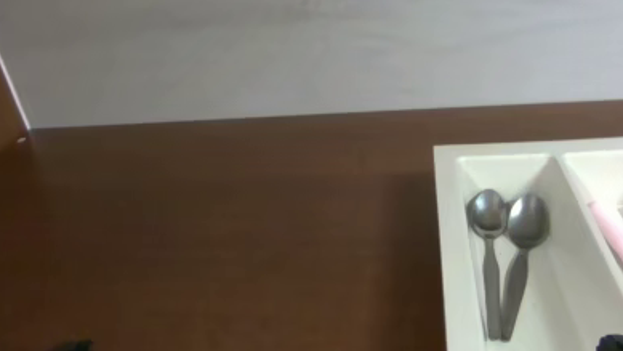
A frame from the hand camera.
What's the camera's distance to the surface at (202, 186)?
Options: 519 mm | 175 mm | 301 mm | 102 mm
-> 519 mm
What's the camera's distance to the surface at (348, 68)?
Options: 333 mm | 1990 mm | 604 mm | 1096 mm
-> 604 mm
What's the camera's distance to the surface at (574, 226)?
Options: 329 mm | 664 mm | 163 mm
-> 329 mm
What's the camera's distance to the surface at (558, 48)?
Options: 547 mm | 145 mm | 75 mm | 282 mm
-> 547 mm
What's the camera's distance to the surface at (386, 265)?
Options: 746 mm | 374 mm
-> 374 mm
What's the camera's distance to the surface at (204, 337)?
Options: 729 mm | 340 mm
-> 340 mm
